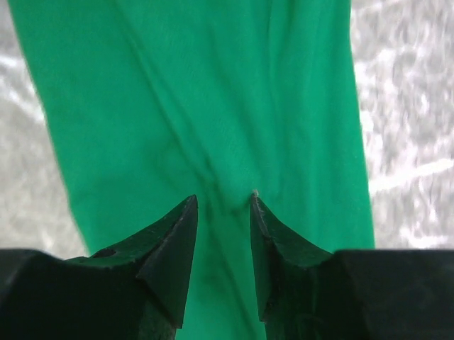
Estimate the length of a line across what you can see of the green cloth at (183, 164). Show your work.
Actual size ≈ 19.4 cm
Edges: (63, 176), (362, 147)
Apparent size = √((362 - 63)² + (176 - 147)²) = 300 px
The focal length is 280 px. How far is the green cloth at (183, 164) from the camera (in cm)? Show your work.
Depth = focal length · actual size / apparent size = 280 · 19.4 / 300 = 18.1 cm
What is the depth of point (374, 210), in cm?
20.9
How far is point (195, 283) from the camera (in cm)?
18.2
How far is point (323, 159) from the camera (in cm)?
18.8
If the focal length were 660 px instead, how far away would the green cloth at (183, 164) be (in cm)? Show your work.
Depth = focal length · actual size / apparent size = 660 · 19.4 / 300 = 42.7 cm
